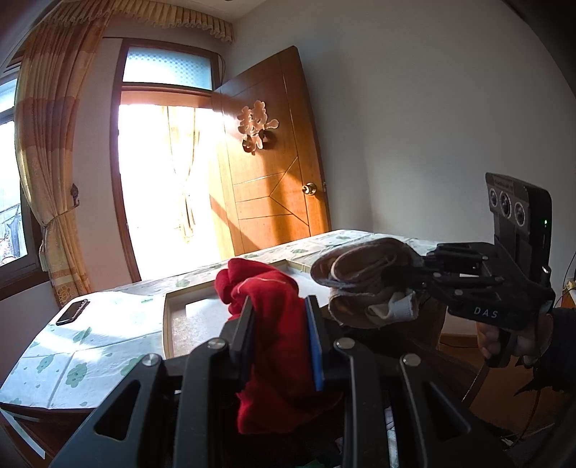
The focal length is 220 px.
> Guess how far the point at <285, 82> is from the lens.
96 centimetres
> Any idea how far the point at <213, 374> is from the point at <270, 102>?
131 centimetres
> depth from camera for the point at <213, 374>
6 centimetres
> Camera-to-point at <185, 186> range?
267 centimetres
